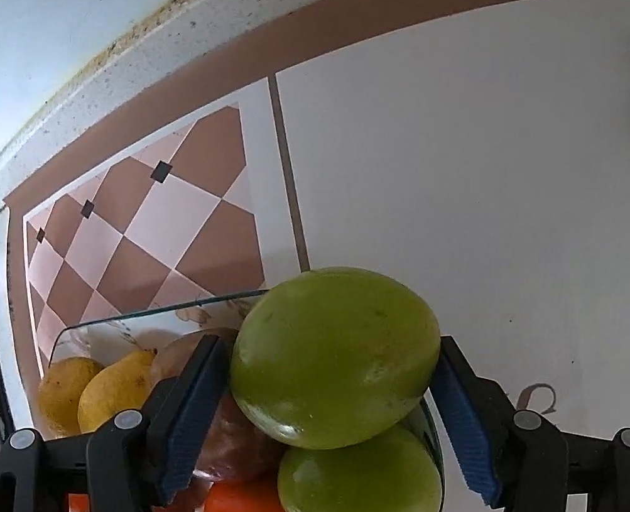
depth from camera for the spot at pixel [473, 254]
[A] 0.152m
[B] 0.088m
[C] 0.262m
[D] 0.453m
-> A
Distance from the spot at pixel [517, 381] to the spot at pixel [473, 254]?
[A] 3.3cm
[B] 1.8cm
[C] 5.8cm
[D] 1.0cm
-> C
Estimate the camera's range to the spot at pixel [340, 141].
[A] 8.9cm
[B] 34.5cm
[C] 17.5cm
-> C
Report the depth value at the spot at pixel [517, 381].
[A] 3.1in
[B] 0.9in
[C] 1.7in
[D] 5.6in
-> D
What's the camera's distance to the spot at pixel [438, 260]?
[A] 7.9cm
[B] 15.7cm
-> B
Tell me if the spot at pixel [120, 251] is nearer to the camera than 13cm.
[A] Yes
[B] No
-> B
